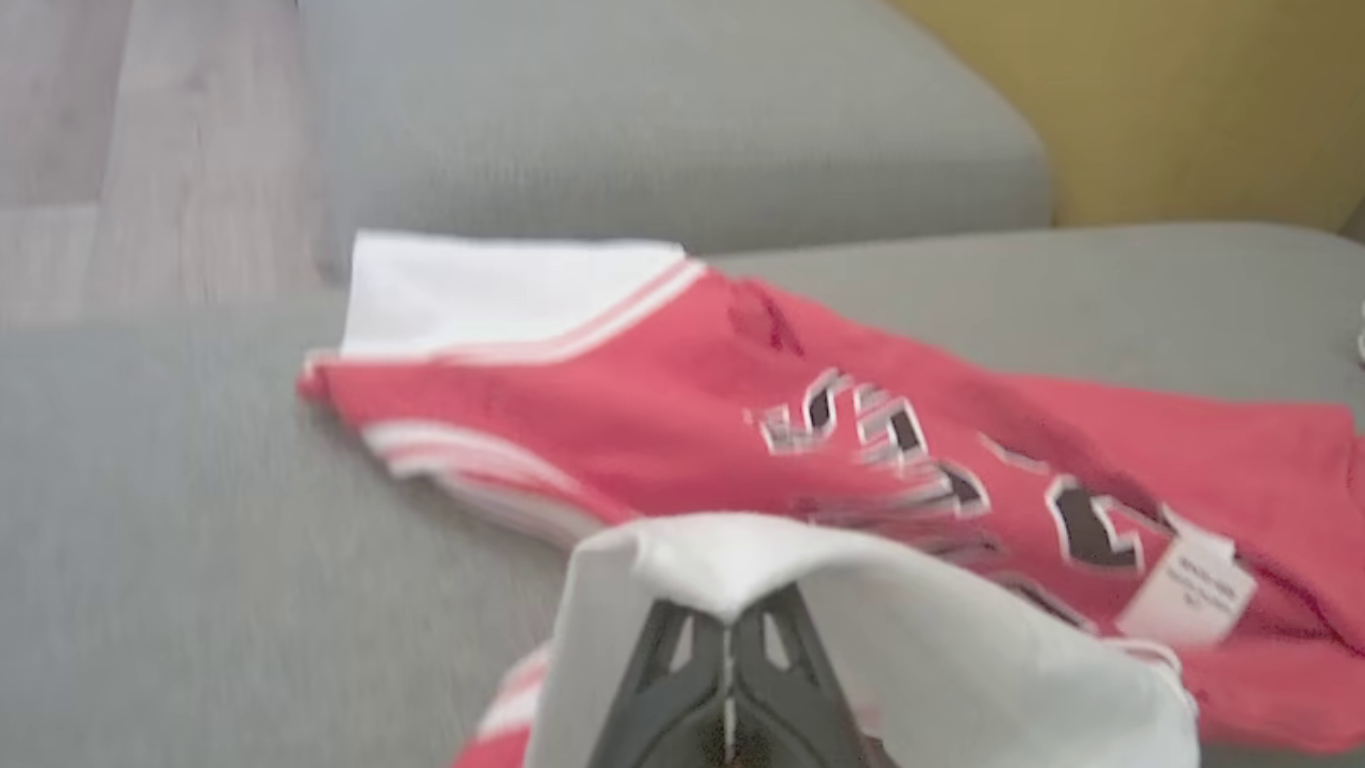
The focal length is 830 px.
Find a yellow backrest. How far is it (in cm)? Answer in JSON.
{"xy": [1222, 5], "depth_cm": 60.8}
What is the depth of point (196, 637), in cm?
21.7
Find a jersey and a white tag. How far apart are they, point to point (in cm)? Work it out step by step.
Jersey: pixel (608, 385), depth ≈ 25.7 cm
White tag: pixel (1185, 610), depth ≈ 24.2 cm
Gap across the image ≈ 18.6 cm
Depth gap = 25.7 − 24.2 = 1.5 cm
Distance = √(gap across the image² + depth gap²) = √(18.6² + 1.5²) = 18.7 cm
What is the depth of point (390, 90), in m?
0.560
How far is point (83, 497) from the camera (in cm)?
24.5
